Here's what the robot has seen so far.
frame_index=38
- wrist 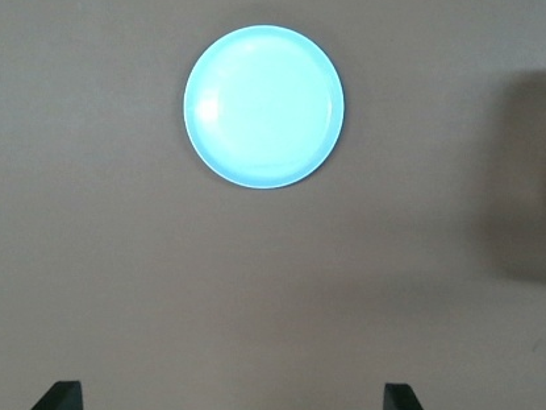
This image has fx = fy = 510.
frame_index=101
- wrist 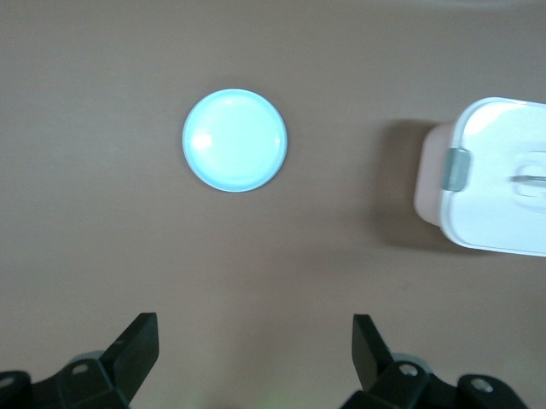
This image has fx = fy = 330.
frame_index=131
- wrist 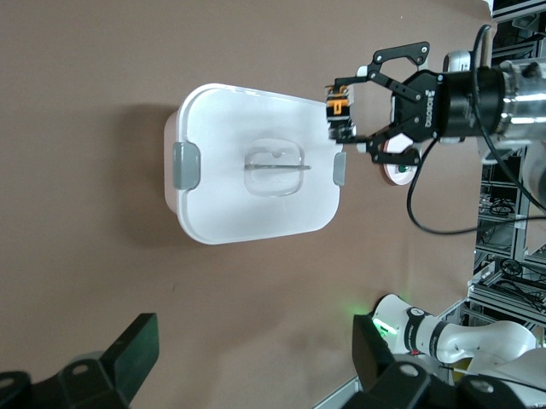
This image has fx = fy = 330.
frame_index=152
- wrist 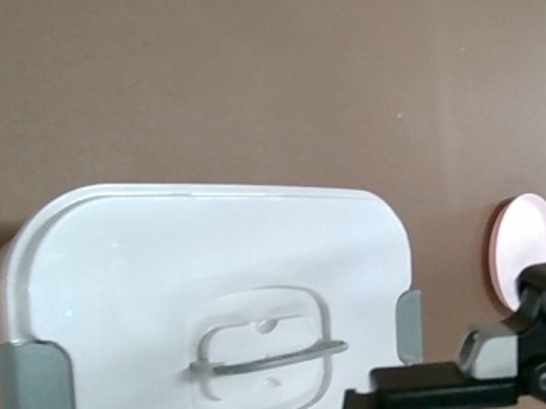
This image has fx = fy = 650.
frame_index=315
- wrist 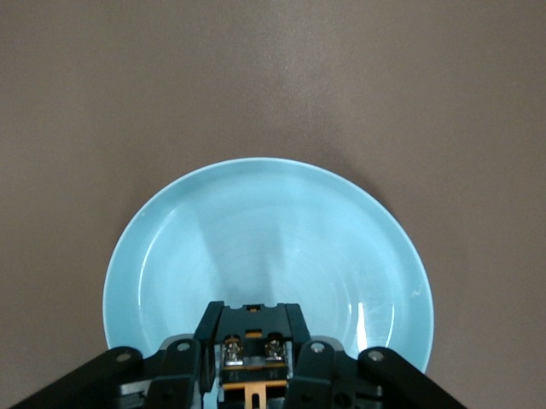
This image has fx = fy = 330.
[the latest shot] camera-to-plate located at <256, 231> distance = 19.3 centimetres
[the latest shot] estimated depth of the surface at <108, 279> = 18.6 centimetres
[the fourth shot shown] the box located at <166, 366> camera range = 41.1 centimetres
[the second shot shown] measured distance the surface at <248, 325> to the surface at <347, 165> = 37.5 centimetres
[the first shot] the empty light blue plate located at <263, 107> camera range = 60.7 centimetres
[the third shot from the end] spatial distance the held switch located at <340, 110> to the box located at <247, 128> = 15.7 centimetres
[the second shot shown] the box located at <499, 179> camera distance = 51.5 centimetres
